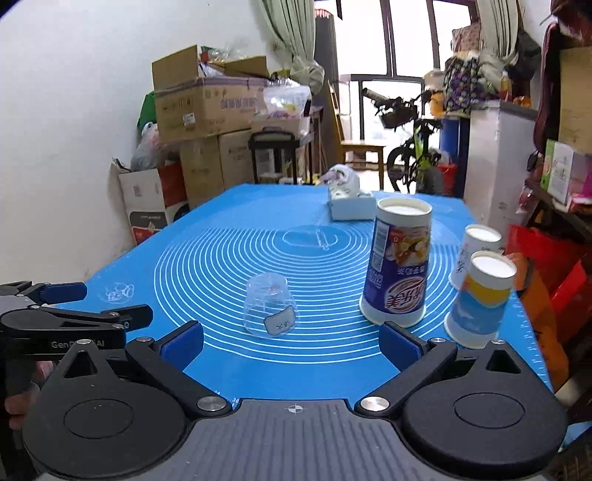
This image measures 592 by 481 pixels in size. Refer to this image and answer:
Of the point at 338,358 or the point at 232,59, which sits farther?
the point at 232,59

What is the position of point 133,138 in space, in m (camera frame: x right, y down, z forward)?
(-0.842, -0.626, 1.139)

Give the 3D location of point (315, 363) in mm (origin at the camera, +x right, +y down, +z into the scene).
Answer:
(17, 94, 238)

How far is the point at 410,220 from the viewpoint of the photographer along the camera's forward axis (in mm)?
225

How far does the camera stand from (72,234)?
3.096ft

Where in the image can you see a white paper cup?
(476, 252)

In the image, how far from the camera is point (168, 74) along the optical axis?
2.463 ft

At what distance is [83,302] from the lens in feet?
1.077

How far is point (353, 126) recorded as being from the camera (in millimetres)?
2721

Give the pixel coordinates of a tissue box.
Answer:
(350,202)

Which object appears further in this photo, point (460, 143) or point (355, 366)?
point (460, 143)

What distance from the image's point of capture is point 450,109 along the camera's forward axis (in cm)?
150.0

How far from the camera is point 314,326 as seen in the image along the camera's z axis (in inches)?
11.08

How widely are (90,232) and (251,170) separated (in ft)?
2.717

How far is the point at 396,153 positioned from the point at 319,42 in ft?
4.093

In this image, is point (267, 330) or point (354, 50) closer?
point (267, 330)

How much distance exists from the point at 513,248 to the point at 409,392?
109.0 cm

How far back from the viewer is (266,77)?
1.051 m

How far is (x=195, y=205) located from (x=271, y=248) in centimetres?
79.5

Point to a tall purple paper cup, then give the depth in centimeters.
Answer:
[398,265], 24.2 centimeters
